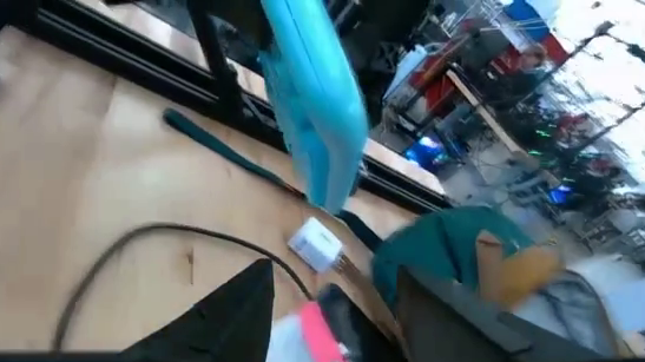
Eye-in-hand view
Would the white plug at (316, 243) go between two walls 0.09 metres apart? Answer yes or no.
yes

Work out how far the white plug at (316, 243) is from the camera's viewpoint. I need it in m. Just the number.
0.36

